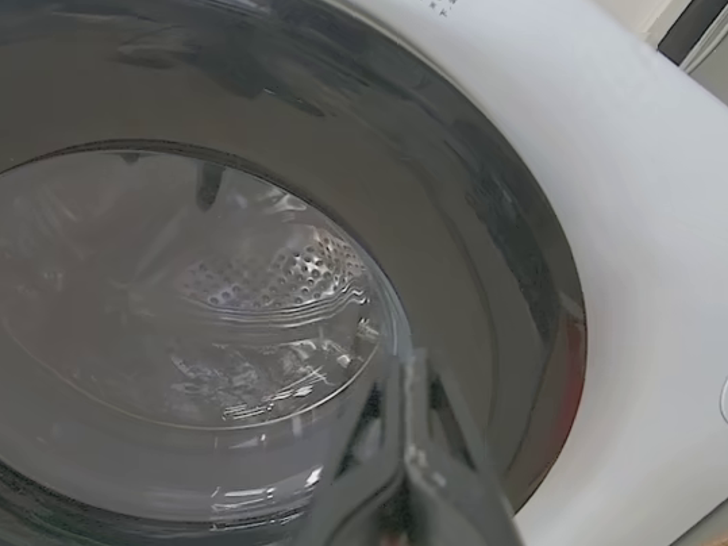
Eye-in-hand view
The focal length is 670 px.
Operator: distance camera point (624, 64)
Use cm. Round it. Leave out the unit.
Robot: 30
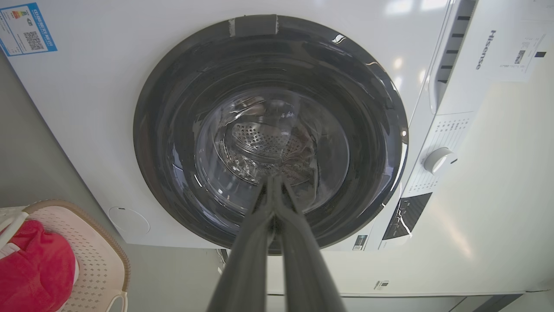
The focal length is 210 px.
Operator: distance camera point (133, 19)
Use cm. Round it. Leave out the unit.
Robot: 28
